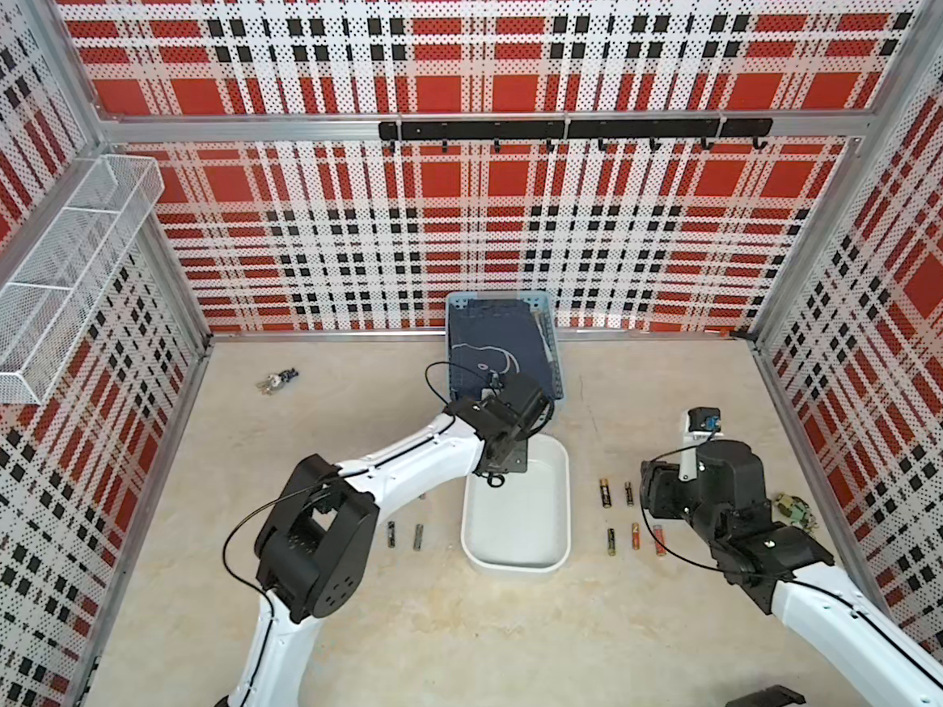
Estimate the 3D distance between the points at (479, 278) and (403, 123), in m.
0.369
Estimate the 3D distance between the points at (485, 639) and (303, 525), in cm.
41.0
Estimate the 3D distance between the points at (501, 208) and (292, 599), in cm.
76.8
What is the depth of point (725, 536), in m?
0.626
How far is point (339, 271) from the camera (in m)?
1.176
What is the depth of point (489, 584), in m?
0.901
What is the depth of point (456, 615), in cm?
87.7
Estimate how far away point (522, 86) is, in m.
0.887
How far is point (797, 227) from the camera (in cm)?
109.0
